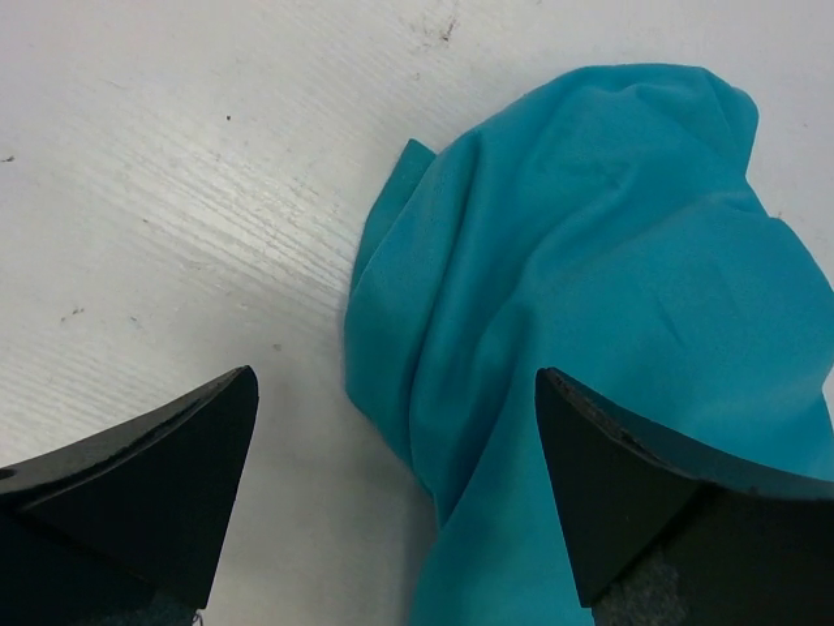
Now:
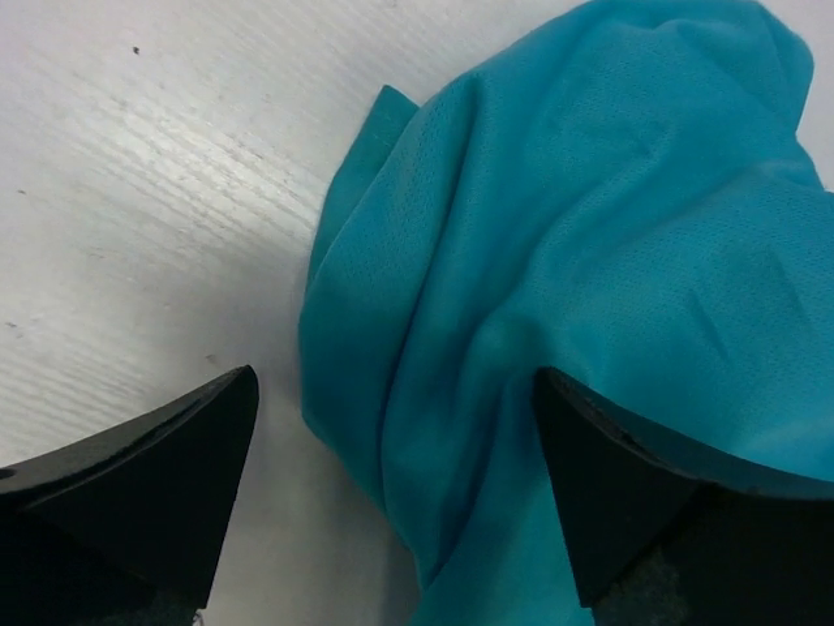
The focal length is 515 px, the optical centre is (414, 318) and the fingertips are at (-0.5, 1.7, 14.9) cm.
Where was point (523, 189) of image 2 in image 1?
[515, 214]
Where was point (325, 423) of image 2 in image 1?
[364, 399]
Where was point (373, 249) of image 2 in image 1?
[400, 265]
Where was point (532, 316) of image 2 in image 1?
[526, 313]
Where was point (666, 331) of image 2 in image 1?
[633, 324]
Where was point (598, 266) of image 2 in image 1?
[577, 275]
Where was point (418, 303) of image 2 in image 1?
[436, 303]
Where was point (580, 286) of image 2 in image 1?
[563, 290]
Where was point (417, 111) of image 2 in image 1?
[434, 158]
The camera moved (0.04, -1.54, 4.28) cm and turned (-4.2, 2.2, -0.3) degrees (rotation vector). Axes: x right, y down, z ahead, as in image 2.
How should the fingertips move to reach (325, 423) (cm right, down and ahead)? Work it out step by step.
Match in image 1: (364, 399)
Lens distortion: small
Corrected for the turn = (364, 399) rotated by (4.2, -2.2, 0.3) degrees = (344, 361)
Shift in y = 361 - 423 = -62 px
Pixels from centre = 361 - 318 = 43 px
Depth = (focal length · move down - pixels from centre · move ahead) / shift = (515 · (-1.54) - 43 · 4.28) / (-62) = (-793.1 - 184.04) / (-62) = -977.14 / (-62) = 15.8 cm
Right of the camera = (x - centre x) · depth / focal length = (325 - 414) · 15.8 / 515 = -2.7 cm
Down from the camera = (y - centre y) · depth / focal length = (423 - 318) · 15.8 / 515 = 3.2 cm
From the fingertips = (right, down, depth) - fingertips = (-2.7, 3.2, 15.8) - (-0.5, 1.7, 14.9) = (-2.2, 1.5, 0.9) cm
Is that point where the fingertips would close? maybe
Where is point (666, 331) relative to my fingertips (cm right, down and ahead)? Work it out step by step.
Match in image 1: (633, 324)
Lens distortion: small
Corrected for the turn = (633, 324) rotated by (4.2, -2.2, 0.3) degrees = (610, 287)
Shift in x = 610 - 666 = -56 px
Pixels from centre = 610 - 414 = 196 px
Depth = (focal length · move right - pixels from centre · move ahead) / shift = (515 · 0.04 - 196 · 4.28) / (-56) = (20.6 - 838.88) / (-56) = -818.28 / (-56) = 14.6 cm
Right of the camera = (x - centre x) · depth / focal length = (666 - 414) · 14.6 / 515 = 7.1 cm
Down from the camera = (y - centre y) · depth / focal length = (331 - 318) · 14.6 / 515 = 0.4 cm
From the fingertips = (right, down, depth) - fingertips = (7.1, 0.4, 14.6) - (-0.5, 1.7, 14.9) = (7.6, -1.3, -0.3) cm
Is that point where the fingertips would close? no
